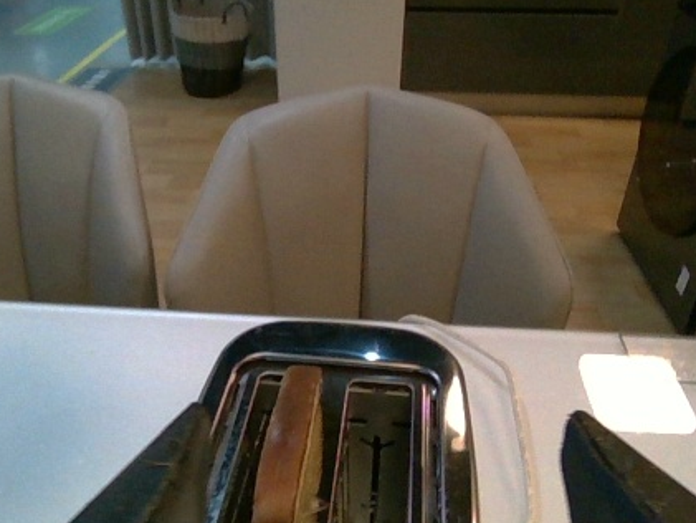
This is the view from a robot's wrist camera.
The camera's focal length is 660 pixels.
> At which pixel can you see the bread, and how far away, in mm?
280,492, 283mm
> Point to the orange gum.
I can't tell, because I don't see any orange gum.
